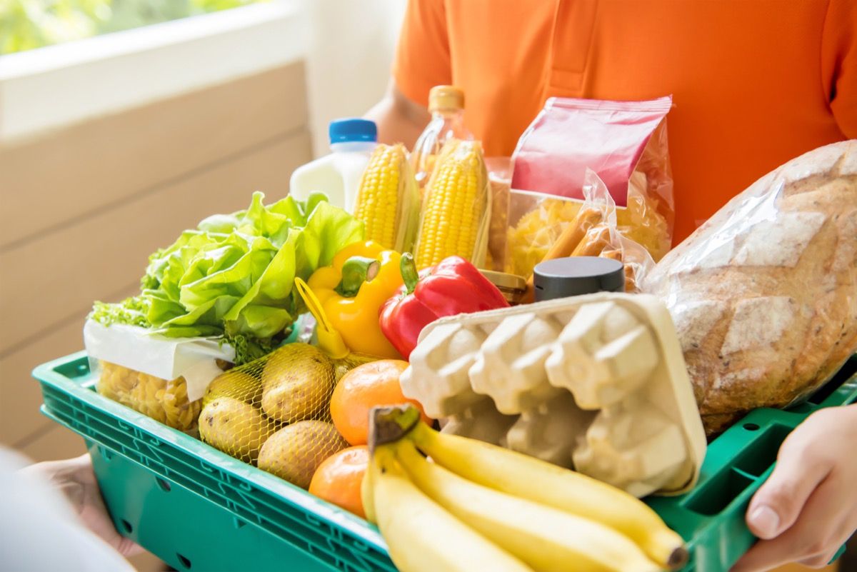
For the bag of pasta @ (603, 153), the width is 126mm.
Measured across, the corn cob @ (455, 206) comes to 45mm.
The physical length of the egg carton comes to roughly 143mm.
